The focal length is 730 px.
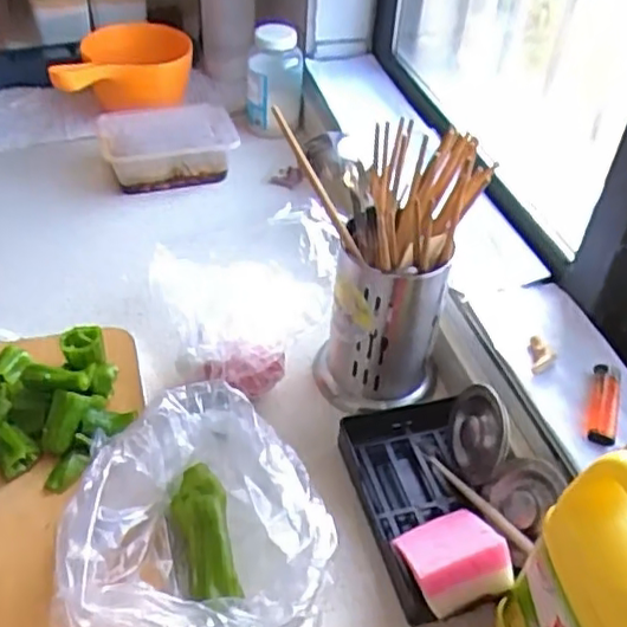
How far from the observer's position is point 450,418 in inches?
26.21

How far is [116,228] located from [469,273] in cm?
44.4

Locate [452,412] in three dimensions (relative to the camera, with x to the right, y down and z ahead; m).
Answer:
(0.125, 0.089, 0.660)

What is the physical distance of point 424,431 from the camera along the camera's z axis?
0.674 meters

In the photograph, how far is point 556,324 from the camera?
0.693 m

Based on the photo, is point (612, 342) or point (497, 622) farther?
point (612, 342)

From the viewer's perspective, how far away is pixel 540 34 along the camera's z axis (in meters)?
1.050

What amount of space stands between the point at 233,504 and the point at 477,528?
200 millimetres

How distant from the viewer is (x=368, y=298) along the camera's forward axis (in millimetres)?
629

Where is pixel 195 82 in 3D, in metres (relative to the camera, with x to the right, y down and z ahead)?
(-0.180, -0.353, 1.135)

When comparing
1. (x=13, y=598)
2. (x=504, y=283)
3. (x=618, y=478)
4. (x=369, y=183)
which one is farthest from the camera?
(x=504, y=283)

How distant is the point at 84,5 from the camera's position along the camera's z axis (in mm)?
1153

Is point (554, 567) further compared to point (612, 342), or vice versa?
point (612, 342)

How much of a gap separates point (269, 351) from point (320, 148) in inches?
7.51

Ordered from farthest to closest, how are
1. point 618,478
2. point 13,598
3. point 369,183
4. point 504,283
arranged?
point 504,283 > point 369,183 > point 13,598 > point 618,478

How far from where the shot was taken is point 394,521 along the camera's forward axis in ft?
1.981

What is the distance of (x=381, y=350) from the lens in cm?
66.4

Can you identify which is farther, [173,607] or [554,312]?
[554,312]

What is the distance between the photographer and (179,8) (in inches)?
53.35

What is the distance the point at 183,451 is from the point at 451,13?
0.914m

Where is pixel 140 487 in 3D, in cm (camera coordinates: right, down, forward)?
(-12.9, 13.0, 53.7)

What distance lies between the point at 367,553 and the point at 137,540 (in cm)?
18.9

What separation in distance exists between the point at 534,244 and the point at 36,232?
654 mm
